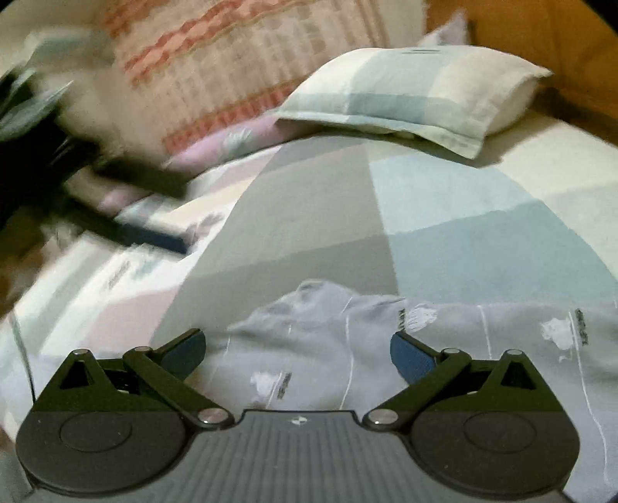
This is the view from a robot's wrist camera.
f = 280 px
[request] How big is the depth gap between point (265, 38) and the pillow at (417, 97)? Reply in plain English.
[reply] 57.0 inches farther.
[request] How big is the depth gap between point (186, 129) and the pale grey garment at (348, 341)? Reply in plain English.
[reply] 85.1 inches farther.
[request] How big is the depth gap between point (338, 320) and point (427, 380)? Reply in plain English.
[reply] 4.7 inches farther.
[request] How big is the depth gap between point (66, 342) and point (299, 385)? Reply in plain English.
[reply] 6.5 inches farther.
